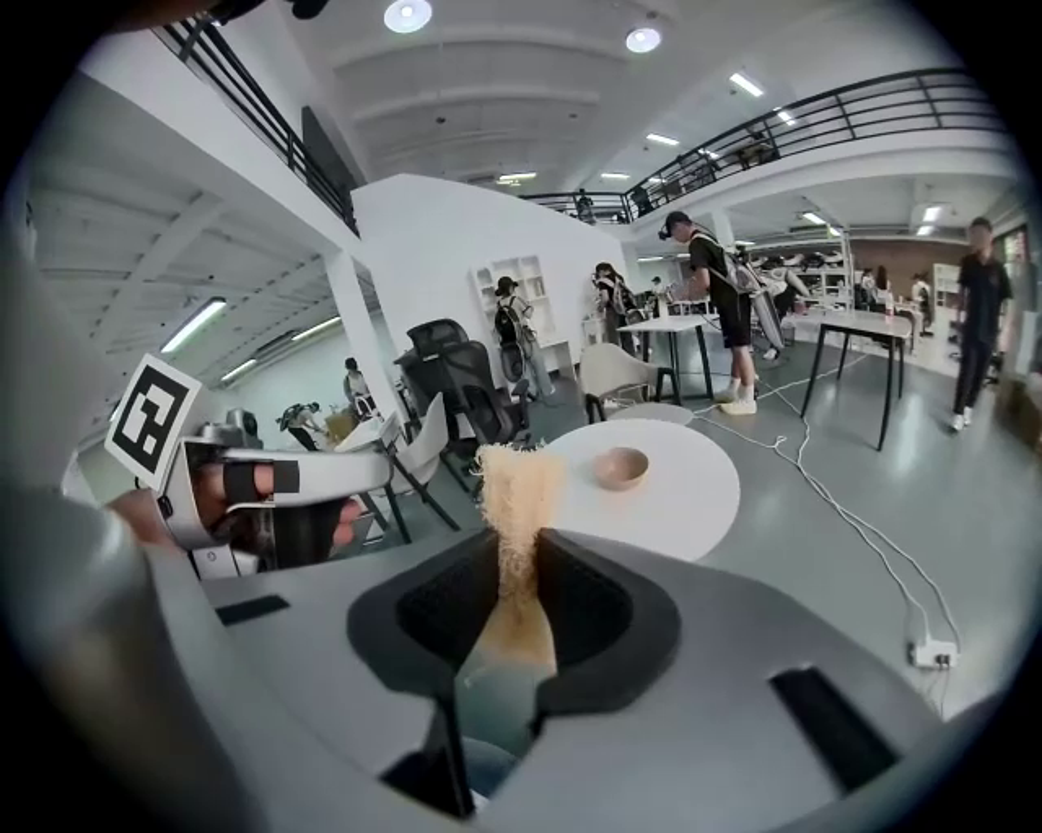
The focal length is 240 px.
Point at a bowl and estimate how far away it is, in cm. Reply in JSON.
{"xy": [619, 471], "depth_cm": 53.1}
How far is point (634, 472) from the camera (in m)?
0.508
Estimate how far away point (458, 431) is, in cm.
140.5
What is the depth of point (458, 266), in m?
3.084
